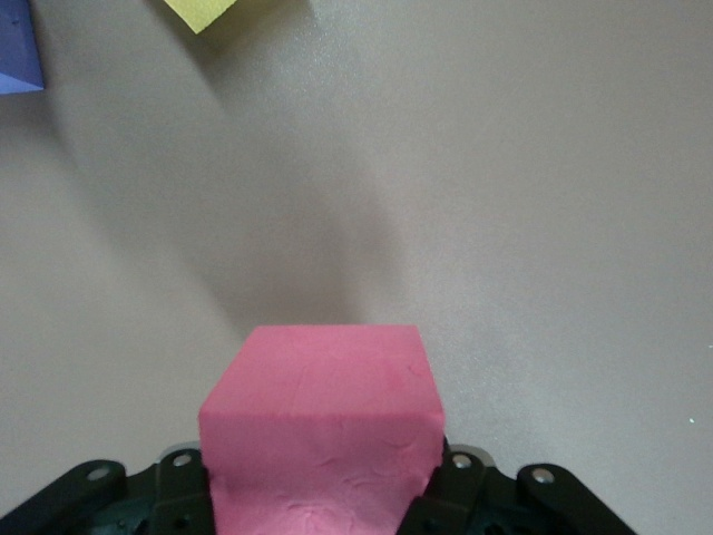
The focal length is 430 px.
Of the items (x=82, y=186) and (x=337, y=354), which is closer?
(x=337, y=354)

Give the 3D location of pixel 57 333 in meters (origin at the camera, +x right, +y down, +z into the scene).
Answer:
(-0.164, 0.033, 0.231)

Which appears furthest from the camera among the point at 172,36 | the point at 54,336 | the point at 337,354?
the point at 54,336

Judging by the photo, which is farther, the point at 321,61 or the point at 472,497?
the point at 321,61

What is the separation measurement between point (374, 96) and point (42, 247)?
0.189 meters

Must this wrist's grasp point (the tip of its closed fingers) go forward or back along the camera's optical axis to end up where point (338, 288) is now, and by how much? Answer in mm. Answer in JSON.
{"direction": "forward", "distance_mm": 63}

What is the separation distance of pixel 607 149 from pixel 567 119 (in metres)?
0.026

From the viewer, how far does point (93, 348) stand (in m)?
0.233

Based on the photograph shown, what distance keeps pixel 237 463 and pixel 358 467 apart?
0.030 metres

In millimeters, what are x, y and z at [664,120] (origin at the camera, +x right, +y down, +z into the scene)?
(152, -75, 213)

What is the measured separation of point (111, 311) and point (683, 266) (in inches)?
11.94

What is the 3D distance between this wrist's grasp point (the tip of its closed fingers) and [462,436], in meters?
0.105

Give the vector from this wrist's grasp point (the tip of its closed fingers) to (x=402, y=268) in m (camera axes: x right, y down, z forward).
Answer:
(0.033, -0.064, 0.061)

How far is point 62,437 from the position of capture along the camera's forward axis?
9.49 inches

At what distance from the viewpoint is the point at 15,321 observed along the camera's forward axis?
231 millimetres

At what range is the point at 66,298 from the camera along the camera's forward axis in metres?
0.228

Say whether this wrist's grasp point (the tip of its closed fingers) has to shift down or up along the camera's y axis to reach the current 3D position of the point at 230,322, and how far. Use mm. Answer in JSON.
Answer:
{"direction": "up", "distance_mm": 35}

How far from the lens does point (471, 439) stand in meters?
0.240

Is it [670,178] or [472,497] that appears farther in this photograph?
[670,178]

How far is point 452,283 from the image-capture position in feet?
0.742

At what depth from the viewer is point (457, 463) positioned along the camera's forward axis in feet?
0.370

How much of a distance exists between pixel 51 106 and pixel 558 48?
0.252 m

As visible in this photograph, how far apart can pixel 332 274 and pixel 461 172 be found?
84mm

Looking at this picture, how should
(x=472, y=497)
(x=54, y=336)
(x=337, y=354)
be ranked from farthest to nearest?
1. (x=54, y=336)
2. (x=337, y=354)
3. (x=472, y=497)

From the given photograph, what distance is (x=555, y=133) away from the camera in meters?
0.214

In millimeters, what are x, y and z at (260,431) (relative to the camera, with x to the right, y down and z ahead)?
(-24, 39, 105)

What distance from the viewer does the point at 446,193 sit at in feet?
0.720
